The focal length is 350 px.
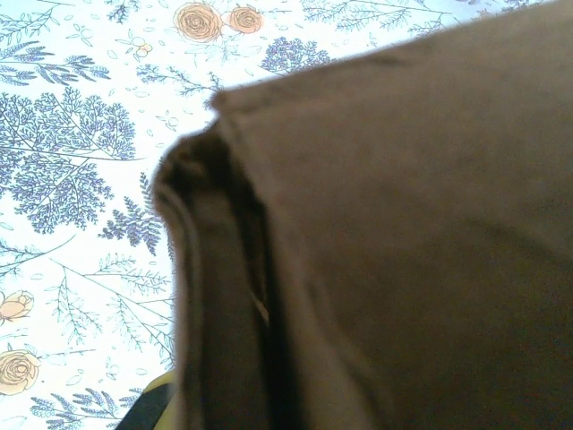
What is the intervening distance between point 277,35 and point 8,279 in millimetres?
276

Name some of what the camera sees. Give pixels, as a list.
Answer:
- paper box [403, 251]

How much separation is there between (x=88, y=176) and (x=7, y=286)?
0.281 ft

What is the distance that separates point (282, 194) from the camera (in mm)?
137

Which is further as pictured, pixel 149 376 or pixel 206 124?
pixel 206 124

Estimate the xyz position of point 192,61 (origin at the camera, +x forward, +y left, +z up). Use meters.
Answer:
(0.283, 0.080, 0.126)

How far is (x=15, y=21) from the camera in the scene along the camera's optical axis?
255 millimetres

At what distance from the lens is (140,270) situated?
0.795 ft

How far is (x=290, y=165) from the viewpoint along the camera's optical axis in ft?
0.477

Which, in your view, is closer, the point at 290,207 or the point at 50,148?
the point at 290,207

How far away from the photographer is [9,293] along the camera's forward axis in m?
0.221

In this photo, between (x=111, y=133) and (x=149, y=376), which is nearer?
(x=149, y=376)

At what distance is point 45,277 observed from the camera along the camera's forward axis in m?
0.227

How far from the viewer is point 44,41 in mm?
257

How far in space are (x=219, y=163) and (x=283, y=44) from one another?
7.97 inches

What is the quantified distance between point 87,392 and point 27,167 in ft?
0.513

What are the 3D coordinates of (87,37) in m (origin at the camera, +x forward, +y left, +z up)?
(0.266, 0.156, 0.137)

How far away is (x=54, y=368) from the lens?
0.219 meters
